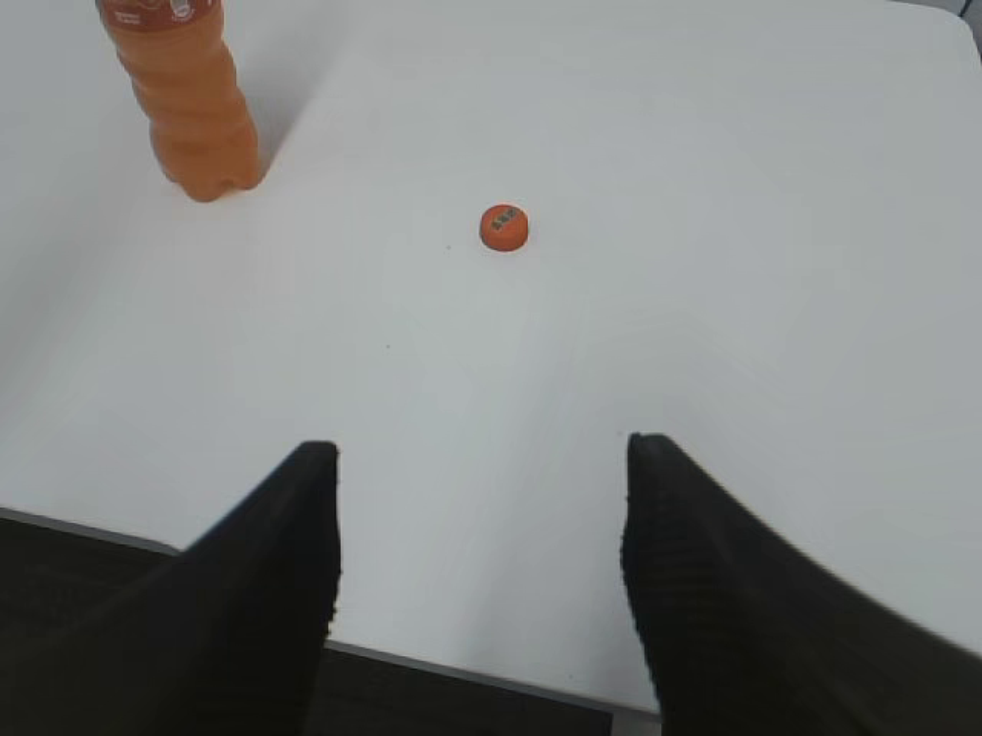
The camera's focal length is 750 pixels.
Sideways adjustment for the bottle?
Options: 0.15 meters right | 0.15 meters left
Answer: 0.15 meters left
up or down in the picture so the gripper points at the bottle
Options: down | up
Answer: up
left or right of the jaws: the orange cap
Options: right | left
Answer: right
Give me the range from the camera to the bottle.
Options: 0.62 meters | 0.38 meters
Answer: 0.38 meters
